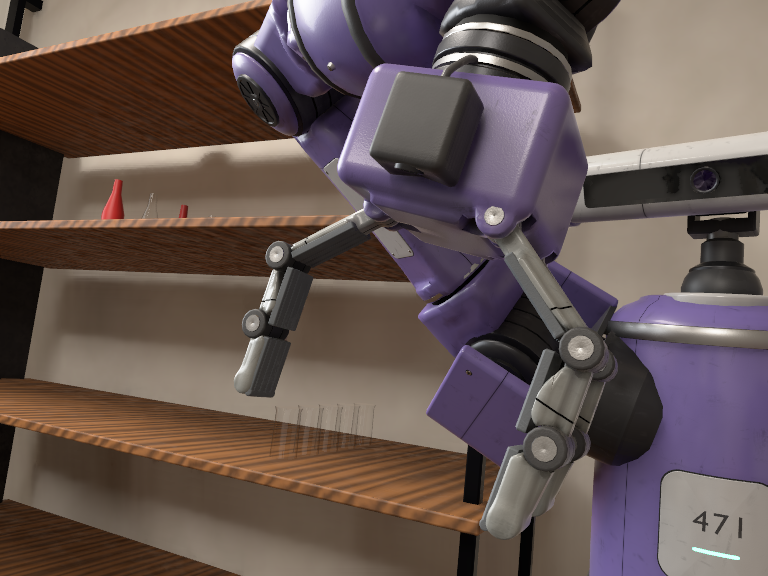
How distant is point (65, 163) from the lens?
108.97 inches

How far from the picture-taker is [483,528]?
0.201 m

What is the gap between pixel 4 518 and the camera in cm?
220.3

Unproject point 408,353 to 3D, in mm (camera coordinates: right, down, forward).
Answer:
(77, 206, 1853)

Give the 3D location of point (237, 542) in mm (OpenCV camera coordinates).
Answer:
(-504, 875, 2022)

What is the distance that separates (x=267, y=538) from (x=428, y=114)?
201.8 cm

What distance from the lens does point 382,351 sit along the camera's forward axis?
189.4 centimetres

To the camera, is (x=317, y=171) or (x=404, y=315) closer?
(x=404, y=315)

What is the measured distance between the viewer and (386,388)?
73.53 inches

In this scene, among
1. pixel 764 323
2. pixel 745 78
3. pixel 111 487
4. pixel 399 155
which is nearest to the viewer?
pixel 399 155

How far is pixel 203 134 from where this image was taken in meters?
2.140

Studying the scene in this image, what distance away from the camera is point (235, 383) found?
0.946 feet

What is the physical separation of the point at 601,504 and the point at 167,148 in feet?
7.200

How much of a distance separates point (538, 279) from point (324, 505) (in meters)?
1.847

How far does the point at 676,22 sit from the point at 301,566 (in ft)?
6.529

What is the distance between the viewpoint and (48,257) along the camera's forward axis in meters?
2.147

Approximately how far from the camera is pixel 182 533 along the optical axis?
2.131m

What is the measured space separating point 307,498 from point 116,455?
0.906m

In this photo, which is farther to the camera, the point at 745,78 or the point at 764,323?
the point at 745,78

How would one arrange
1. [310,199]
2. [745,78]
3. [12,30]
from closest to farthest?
[745,78] → [310,199] → [12,30]

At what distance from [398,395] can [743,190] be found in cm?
142.8

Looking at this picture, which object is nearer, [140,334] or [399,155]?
[399,155]

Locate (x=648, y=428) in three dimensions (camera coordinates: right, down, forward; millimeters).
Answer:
(242, 129, 538)
